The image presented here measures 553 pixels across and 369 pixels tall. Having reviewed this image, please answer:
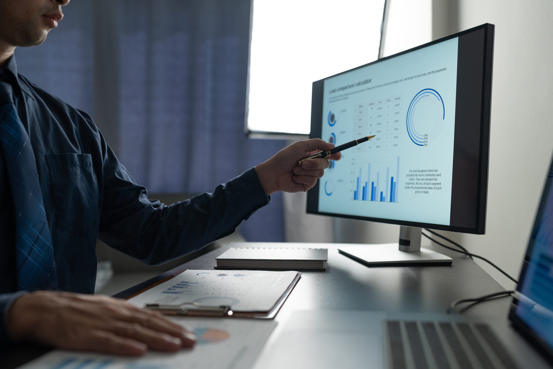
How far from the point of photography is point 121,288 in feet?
4.34

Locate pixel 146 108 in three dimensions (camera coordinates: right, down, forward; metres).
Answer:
(-0.67, -0.39, 1.88)

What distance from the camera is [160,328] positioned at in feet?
1.15

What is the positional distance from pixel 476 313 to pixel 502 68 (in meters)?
0.75

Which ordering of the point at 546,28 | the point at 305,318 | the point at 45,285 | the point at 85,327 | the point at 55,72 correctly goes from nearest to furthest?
the point at 85,327 → the point at 305,318 → the point at 45,285 → the point at 546,28 → the point at 55,72

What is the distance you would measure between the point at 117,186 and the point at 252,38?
1.29 meters

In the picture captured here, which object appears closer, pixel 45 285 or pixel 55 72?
pixel 45 285

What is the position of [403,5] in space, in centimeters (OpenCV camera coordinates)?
(54, -76, 156)

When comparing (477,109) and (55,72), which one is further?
(55,72)

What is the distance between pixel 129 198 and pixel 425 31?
1.14 meters

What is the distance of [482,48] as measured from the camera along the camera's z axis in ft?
2.13

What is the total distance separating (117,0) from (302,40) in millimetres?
944

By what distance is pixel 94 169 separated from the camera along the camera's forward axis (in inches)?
31.9

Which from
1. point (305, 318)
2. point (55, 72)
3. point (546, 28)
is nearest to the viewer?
point (305, 318)

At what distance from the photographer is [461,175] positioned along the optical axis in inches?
26.3

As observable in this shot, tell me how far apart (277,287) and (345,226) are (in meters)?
1.25

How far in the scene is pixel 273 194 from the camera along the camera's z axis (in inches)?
75.7

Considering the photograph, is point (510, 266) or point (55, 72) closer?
point (510, 266)

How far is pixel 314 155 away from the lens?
78 cm

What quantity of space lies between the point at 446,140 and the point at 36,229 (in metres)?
0.74

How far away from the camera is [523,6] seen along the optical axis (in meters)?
0.85

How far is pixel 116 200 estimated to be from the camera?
817mm

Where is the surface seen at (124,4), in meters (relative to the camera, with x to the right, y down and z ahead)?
(-0.76, -0.90, 1.83)
